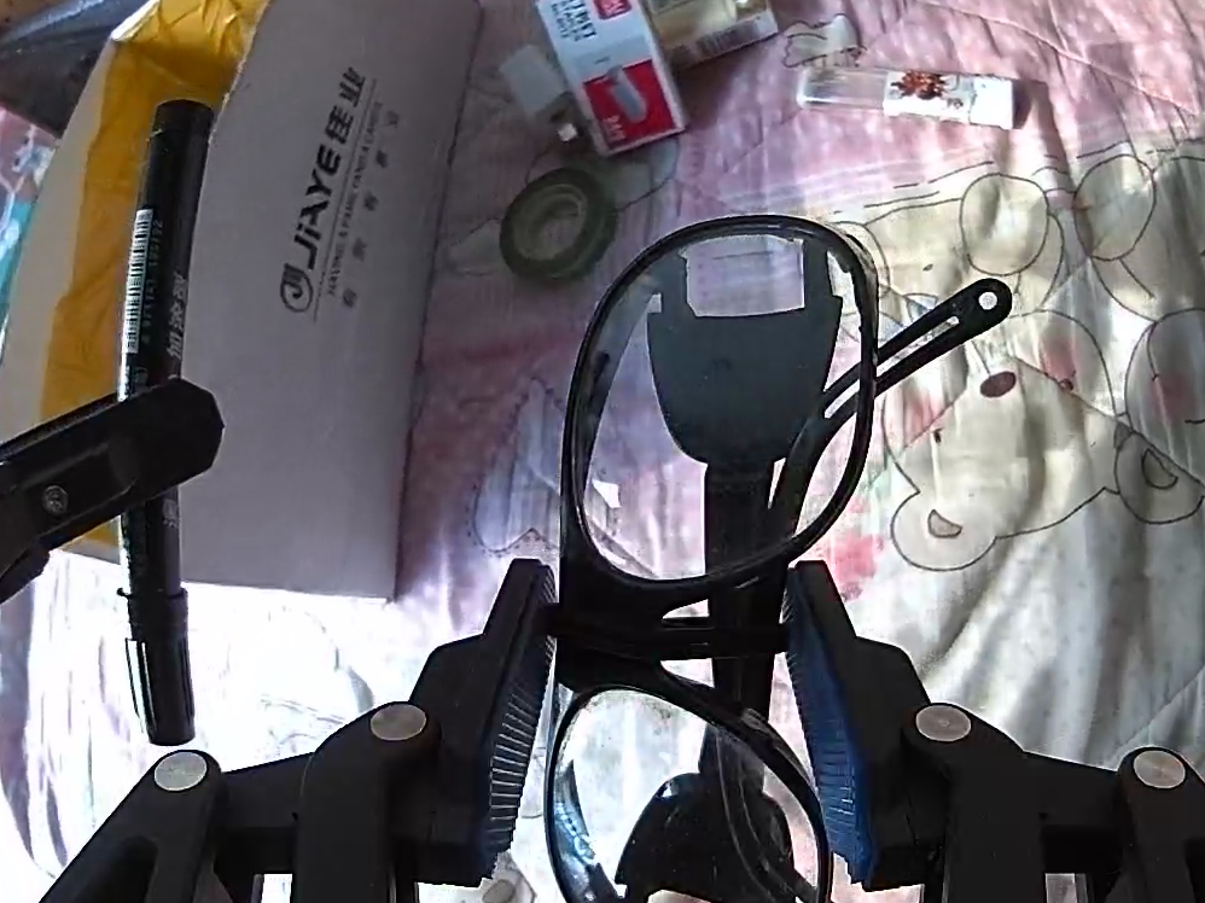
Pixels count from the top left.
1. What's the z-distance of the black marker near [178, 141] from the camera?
Approx. 12.2 centimeters
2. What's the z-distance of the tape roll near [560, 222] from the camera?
Approx. 29.4 centimeters
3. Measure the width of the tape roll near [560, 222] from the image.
Approx. 4.9 centimeters
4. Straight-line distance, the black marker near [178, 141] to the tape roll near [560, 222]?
Approx. 18.2 centimeters
